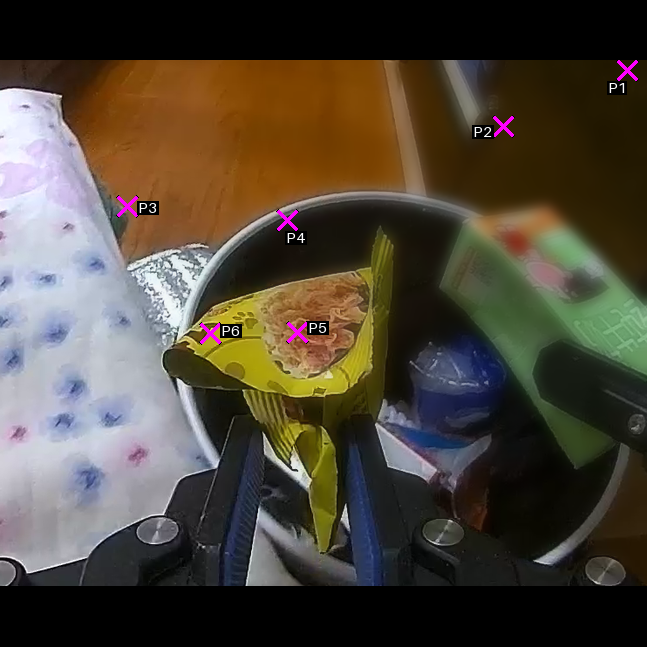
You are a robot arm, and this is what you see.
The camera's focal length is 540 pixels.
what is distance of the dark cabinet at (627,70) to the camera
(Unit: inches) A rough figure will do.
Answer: 12 in.
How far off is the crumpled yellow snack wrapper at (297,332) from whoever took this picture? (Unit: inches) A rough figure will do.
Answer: 5 in.
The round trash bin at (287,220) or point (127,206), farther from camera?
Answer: Point (127,206).
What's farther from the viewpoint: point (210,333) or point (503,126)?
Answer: Point (503,126).
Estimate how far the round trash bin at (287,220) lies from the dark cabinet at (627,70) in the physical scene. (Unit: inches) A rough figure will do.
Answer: 10 in.
